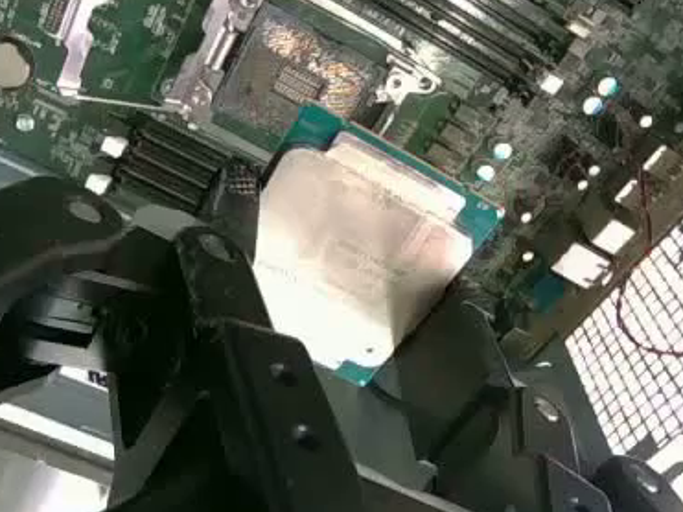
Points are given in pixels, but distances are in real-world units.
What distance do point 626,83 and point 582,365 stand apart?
123 mm

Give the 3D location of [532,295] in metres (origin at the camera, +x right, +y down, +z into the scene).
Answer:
(0.096, 0.020, 0.374)

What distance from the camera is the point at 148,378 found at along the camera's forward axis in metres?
0.10

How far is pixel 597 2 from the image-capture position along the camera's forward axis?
0.30 m

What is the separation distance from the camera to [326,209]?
5.52 inches

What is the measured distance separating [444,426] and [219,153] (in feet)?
0.75

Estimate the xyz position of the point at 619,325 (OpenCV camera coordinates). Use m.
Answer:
(0.119, 0.030, 0.319)

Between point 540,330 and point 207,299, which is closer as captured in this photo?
point 207,299

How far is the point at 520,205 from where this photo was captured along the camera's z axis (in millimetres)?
351

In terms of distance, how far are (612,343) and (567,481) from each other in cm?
24.0

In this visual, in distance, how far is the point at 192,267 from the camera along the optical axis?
0.10 meters

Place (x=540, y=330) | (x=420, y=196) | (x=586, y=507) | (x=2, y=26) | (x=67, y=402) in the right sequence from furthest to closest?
(x=540, y=330)
(x=2, y=26)
(x=67, y=402)
(x=420, y=196)
(x=586, y=507)

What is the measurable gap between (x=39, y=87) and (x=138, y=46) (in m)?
0.05

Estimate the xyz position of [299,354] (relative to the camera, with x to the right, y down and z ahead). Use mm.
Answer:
(-5, 12, 89)

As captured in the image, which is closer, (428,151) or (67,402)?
(67,402)

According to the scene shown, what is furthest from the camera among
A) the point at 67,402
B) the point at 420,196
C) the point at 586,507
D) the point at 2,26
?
the point at 2,26

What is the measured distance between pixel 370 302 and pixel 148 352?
0.188ft

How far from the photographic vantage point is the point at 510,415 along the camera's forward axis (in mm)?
116

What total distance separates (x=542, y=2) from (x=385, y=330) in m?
0.20

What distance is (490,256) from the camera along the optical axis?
367 mm

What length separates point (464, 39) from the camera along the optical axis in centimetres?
30.8

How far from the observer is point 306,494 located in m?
0.07

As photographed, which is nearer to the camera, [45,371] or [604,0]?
[45,371]
